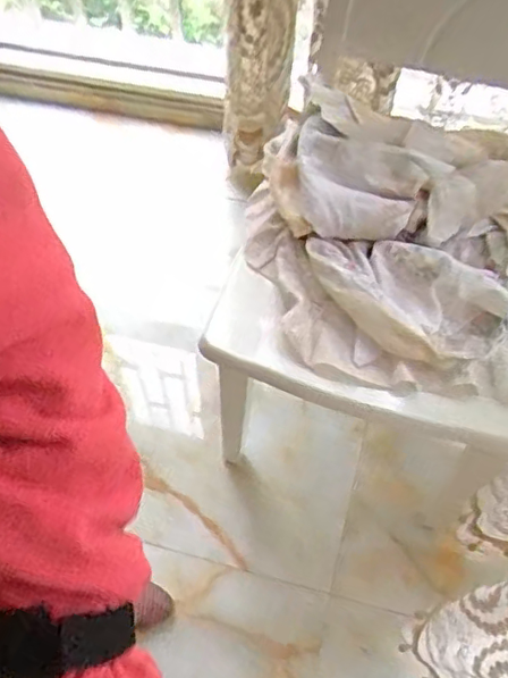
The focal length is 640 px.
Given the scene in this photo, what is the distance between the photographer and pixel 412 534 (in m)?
1.135

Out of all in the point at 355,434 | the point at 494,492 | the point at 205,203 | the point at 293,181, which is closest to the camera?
the point at 293,181

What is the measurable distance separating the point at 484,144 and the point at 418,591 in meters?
0.703

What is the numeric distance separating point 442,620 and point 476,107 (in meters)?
0.970

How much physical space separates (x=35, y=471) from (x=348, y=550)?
0.959 meters

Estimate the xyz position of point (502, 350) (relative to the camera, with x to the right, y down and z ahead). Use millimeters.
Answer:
(294, 21, 795)

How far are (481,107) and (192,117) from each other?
1.988 ft

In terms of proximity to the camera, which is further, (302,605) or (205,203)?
(205,203)

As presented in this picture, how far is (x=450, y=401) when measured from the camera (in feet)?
2.539

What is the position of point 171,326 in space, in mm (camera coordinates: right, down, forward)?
(-230, -22, 1773)

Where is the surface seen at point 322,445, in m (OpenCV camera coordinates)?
(0.128, 0.208, 1.200)

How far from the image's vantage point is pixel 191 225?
1657 millimetres

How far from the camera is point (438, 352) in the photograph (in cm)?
77.0

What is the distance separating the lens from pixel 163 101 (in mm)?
1564

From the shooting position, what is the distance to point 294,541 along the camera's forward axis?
3.664ft

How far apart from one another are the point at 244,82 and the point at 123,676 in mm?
1267

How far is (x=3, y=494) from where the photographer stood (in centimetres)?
24.4

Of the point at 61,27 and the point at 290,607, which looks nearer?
the point at 290,607

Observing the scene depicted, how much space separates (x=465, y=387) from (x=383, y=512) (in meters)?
0.468

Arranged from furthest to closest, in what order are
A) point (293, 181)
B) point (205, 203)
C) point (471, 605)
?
1. point (205, 203)
2. point (293, 181)
3. point (471, 605)

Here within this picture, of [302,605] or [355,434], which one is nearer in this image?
[302,605]

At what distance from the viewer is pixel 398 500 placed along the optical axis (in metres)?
1.164

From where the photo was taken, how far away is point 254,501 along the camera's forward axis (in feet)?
3.770
